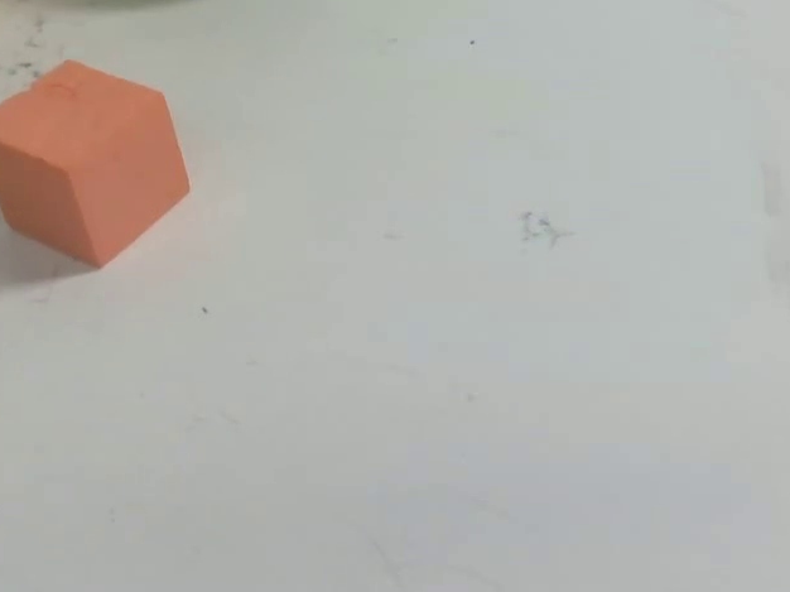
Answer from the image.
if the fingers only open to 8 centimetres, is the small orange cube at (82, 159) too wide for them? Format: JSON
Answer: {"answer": false}
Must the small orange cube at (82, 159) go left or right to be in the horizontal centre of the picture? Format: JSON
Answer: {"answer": "right"}
